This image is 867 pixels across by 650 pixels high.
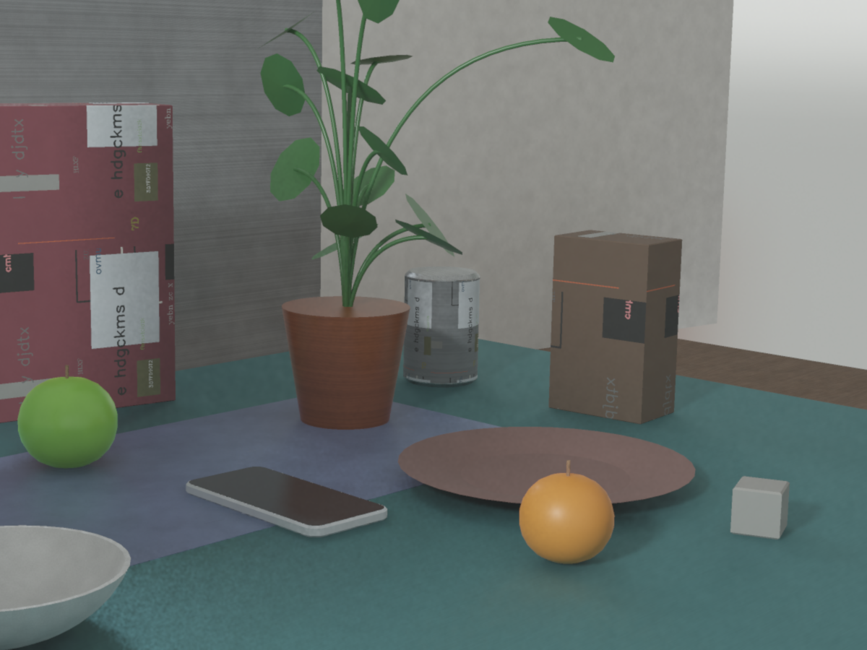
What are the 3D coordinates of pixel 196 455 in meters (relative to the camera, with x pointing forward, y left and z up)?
(1.241, 0.190, -0.105)

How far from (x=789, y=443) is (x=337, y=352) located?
0.392m

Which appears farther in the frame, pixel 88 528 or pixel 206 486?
pixel 206 486

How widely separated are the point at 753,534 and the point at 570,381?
378 millimetres

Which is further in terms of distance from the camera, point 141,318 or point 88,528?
point 141,318

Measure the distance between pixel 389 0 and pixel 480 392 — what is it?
0.420 meters

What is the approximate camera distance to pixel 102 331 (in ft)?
4.520

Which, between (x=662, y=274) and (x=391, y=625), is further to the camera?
(x=662, y=274)

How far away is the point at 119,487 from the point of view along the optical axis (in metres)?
1.148

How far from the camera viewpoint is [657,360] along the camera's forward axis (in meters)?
1.383

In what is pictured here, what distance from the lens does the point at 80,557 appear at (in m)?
0.917

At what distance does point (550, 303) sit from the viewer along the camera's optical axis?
6.037 m

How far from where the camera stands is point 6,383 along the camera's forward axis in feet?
4.370

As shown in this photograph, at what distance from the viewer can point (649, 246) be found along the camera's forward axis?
134.8 cm

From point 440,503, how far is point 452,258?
4.579 m

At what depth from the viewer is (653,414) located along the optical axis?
139.1 centimetres

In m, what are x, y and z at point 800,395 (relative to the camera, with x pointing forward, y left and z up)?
(5.300, -1.256, -0.241)
